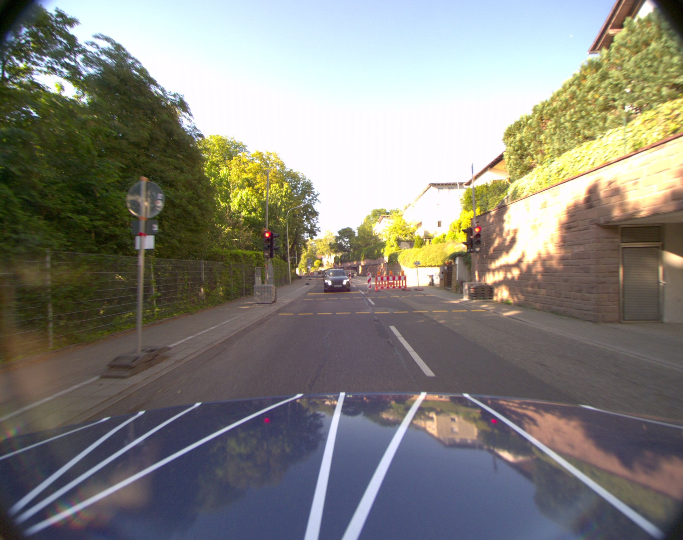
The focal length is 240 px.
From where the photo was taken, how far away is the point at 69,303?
4812mm

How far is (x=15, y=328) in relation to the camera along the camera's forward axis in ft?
13.1

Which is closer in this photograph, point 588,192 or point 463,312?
point 588,192

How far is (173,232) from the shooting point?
26.6ft

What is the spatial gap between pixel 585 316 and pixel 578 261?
146cm

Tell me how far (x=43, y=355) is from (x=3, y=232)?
219 centimetres

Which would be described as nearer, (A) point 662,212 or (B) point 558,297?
(A) point 662,212

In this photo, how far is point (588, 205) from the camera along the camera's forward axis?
241 inches

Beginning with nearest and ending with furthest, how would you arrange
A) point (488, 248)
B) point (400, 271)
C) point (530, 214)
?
point (530, 214)
point (488, 248)
point (400, 271)

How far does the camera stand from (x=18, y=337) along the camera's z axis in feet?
13.7

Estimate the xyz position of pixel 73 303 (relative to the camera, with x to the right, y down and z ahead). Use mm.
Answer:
(-5431, 629, 4837)

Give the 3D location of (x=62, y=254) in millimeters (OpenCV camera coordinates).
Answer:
(-5650, -359, 4835)

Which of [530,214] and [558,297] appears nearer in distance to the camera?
[558,297]

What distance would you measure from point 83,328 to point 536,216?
1252cm

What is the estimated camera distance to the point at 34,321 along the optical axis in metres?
4.33

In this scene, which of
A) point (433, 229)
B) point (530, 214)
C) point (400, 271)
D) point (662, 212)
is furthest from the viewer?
point (433, 229)

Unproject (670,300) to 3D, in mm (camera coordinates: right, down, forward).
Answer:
(8067, 687, 5901)

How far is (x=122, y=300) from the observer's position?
6693 mm

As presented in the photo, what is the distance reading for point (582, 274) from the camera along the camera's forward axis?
633 cm

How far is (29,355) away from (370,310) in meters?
8.45

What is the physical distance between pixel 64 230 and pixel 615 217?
12.2 metres

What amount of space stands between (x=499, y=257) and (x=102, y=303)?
12735 mm

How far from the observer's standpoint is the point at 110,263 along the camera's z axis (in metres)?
5.90
